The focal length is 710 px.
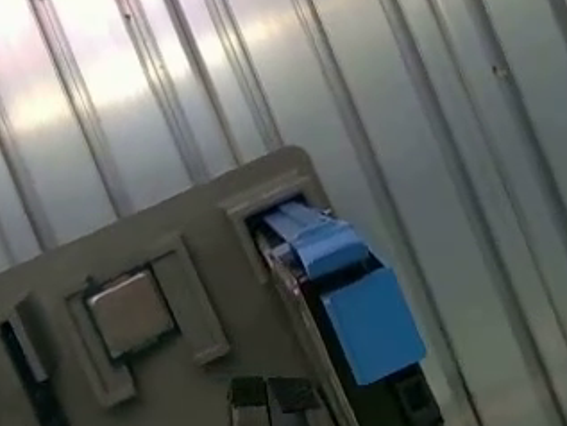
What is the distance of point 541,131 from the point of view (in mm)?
363

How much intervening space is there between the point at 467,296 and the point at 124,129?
0.616 ft

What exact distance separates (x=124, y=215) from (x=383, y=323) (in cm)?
18.1

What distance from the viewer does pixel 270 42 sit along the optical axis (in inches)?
13.51

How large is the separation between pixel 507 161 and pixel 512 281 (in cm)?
6.0

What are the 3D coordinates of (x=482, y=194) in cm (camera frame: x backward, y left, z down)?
(-36.2, -9.8, -1.0)

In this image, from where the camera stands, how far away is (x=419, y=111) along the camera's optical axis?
0.35m

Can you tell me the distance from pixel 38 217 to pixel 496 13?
24.8 centimetres

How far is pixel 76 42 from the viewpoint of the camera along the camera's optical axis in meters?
0.33

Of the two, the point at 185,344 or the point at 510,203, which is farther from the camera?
the point at 510,203

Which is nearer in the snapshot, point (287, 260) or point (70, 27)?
point (287, 260)

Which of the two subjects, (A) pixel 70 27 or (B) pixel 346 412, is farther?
(A) pixel 70 27

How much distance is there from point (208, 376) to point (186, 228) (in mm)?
71

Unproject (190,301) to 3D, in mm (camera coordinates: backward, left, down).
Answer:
(-332, 43, 41)

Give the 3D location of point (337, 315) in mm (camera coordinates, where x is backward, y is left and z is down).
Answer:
(-192, -14, 27)

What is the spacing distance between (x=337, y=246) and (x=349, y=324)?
0.071ft

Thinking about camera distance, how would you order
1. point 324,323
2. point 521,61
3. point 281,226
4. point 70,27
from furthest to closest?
point 521,61
point 70,27
point 281,226
point 324,323

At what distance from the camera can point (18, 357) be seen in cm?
31.0

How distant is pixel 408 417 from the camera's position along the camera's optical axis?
201 mm

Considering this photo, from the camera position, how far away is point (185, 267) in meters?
0.33

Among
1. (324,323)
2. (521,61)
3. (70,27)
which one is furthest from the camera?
(521,61)

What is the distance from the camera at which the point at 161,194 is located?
1.120ft

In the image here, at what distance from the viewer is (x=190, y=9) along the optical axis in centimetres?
33.7
